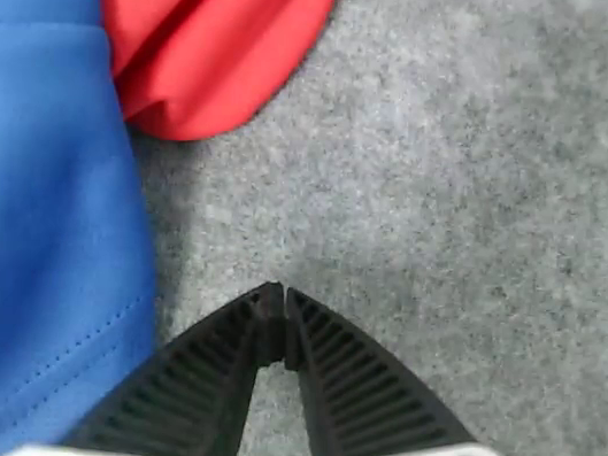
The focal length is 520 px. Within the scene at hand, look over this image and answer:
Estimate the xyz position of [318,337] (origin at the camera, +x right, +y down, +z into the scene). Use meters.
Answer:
(0.003, 0.022, 0.107)

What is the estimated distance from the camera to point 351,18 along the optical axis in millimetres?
146

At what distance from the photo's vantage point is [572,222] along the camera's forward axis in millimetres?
141

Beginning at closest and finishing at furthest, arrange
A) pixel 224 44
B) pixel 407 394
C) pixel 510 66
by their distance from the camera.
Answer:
1. pixel 407 394
2. pixel 224 44
3. pixel 510 66

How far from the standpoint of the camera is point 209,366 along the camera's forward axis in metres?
0.097

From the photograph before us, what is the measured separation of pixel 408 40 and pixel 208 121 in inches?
2.39

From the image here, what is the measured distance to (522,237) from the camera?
0.140 m

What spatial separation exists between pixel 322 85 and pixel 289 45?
1.5 centimetres

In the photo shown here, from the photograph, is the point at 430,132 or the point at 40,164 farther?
the point at 430,132

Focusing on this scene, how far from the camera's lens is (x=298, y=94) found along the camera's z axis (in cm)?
14.4

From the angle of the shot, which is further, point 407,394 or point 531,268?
point 531,268

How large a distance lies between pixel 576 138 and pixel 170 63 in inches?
4.32

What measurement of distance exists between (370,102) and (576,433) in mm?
104

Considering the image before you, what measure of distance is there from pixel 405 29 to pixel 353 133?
0.111ft

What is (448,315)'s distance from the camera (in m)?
0.139

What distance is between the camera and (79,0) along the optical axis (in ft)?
0.340

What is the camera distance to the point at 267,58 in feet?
0.441

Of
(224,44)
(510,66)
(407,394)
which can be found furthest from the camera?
(510,66)

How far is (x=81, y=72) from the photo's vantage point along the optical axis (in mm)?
104

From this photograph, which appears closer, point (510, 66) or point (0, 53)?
point (0, 53)

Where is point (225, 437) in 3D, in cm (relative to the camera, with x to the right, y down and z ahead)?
(-1.3, 3.5, 8.8)

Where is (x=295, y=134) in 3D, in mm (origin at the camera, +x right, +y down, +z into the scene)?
(-2, -26, 143)
